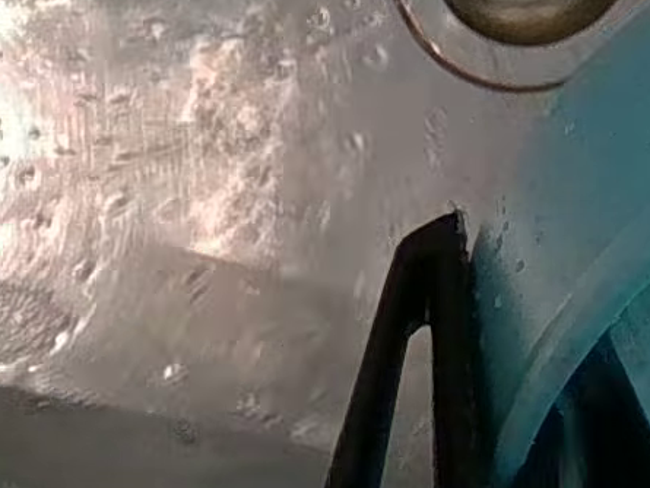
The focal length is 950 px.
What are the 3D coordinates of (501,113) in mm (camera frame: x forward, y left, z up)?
(347, -65, 47)

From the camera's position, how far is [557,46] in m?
0.341

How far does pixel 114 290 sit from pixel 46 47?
83mm

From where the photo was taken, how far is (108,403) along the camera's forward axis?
13.40 inches

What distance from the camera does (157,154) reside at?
0.320 meters

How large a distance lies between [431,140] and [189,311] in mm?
106

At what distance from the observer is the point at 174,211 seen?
12.93 inches

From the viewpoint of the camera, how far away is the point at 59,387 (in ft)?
1.097

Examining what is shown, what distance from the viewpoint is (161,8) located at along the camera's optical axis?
0.306 meters

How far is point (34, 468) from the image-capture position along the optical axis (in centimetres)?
33.9

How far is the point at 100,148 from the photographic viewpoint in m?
0.315

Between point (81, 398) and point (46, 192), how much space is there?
75 mm

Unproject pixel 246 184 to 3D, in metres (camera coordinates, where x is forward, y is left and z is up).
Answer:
(0.332, 0.026, 0.020)

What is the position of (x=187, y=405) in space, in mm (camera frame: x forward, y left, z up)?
(349, 50, -60)

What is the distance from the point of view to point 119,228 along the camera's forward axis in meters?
0.325

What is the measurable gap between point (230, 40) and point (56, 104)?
0.059 metres

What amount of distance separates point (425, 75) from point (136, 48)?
9.9cm
